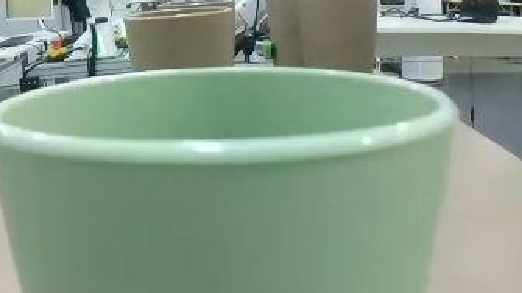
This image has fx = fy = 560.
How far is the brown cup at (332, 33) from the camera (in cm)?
59.0
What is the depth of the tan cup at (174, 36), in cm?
43.3
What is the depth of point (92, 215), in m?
0.064
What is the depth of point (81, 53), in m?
2.521
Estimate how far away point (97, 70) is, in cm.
242.5
